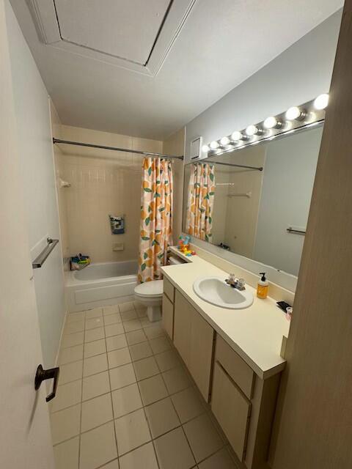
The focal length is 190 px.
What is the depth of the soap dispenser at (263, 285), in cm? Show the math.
Edges: (264, 272), (261, 299)
Real size ≈ 18.3 cm
Size in the image = sqrt((264 - 261)^2 + (299 - 272)^2) = 27 px
Distance = focal length * real size / size in the image = 190 * 18.3 / 27 = 128.8 cm
